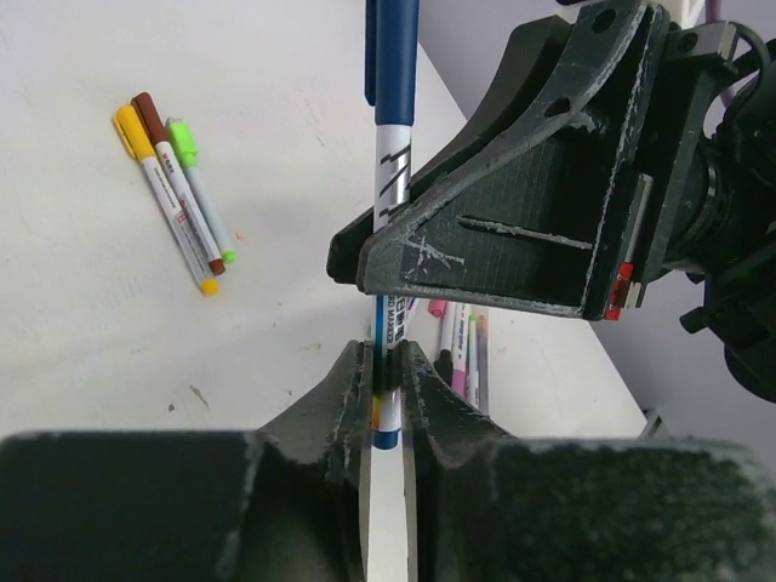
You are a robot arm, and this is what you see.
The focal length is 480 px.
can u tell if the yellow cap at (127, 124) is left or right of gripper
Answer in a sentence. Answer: Compared with the jaws, the yellow cap at (127, 124) is off to the left.
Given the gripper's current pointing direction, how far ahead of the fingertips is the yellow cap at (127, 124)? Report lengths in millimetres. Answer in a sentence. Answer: Along the gripper's pointing direction, the yellow cap at (127, 124) lies ahead of the fingertips by 200 millimetres.
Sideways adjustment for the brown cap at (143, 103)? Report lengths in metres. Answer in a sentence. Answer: The arm's lateral step to align the jaws with the brown cap at (143, 103) is 0.17 metres to the left.
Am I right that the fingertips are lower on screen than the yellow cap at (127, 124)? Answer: Yes.
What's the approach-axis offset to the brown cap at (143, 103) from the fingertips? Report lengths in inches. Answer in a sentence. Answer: The axial distance from the jaws to the brown cap at (143, 103) is 9 inches.
